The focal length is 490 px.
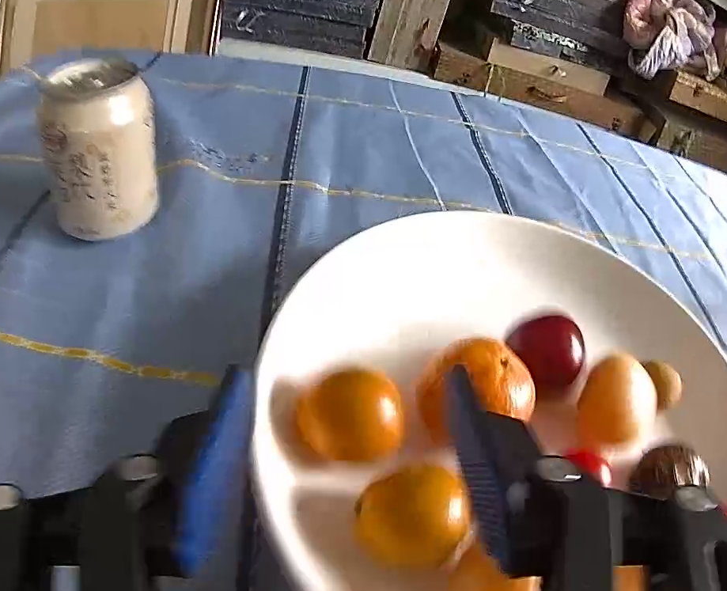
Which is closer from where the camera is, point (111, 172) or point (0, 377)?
point (0, 377)

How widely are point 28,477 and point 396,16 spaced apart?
48.26 inches

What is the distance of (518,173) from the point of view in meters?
0.402

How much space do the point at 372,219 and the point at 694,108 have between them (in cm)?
125.8

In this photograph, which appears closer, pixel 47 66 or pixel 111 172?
pixel 111 172

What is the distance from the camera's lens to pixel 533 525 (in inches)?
2.90

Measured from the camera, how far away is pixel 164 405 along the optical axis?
0.195m

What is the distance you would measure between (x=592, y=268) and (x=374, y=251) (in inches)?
5.48

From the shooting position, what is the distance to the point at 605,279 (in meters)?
0.271

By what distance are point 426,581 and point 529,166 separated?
1.202 ft

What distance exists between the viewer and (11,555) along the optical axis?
53 mm

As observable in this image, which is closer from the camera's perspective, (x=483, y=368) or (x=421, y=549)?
(x=421, y=549)

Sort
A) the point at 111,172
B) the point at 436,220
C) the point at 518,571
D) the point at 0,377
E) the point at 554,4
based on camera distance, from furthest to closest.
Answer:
1. the point at 554,4
2. the point at 436,220
3. the point at 111,172
4. the point at 0,377
5. the point at 518,571

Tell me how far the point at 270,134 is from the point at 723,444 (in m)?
0.382

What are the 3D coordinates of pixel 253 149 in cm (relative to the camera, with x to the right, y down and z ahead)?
(-8.3, -11.0, 35.0)

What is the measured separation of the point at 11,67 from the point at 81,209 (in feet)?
3.954

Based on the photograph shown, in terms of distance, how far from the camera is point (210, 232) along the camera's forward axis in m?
0.274

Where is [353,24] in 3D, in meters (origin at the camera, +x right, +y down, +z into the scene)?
(-0.023, -0.677, 1.085)

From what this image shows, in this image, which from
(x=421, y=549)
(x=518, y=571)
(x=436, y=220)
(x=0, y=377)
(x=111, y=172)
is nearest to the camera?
(x=518, y=571)

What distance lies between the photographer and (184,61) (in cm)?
44.6

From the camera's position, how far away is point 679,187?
485 mm

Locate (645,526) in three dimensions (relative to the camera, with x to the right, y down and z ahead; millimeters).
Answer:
(50, 42, 69)

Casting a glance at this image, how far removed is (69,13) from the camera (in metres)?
0.894
